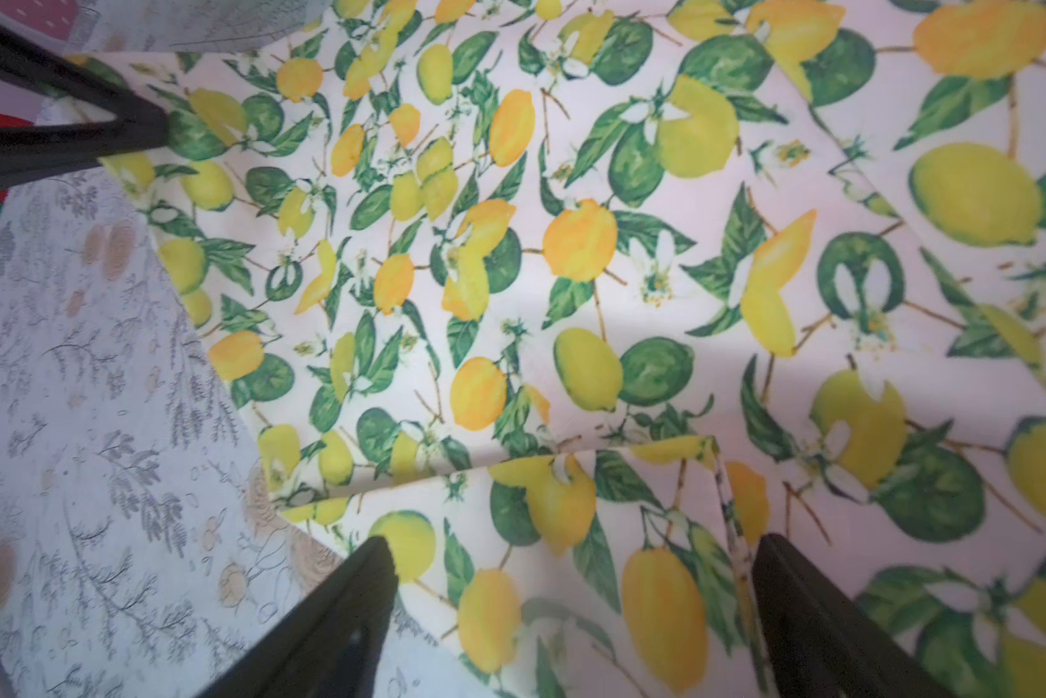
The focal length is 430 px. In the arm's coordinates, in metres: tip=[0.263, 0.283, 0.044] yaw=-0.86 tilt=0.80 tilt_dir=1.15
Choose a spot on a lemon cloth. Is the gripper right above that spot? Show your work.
Lemon cloth: pixel (566, 276)
Going straight down, the gripper lands at: (598, 550)
Offset right in the image ≈ -0.013 m
Offset up in the image ≈ 0.072 m
Image right, in the arm's axes = (cos(yaw), sin(yaw)) = (cos(-0.86), sin(-0.86)) = (0.652, -0.758)
Image up, in the arm's axes = (-sin(yaw), cos(yaw)) = (0.758, 0.652)
Move = offset right × image right + offset up × image up = -0.013 × (0.652, -0.758) + 0.072 × (0.758, 0.652) = (0.046, 0.057) m
Goal = tip + move = (0.263, 0.283) + (0.046, 0.057) = (0.309, 0.340) m
Length of the move = √(0.046² + 0.057²) = 0.073 m
Lined up (within 0.02 m)? 0.073 ≥ 0.02, so no
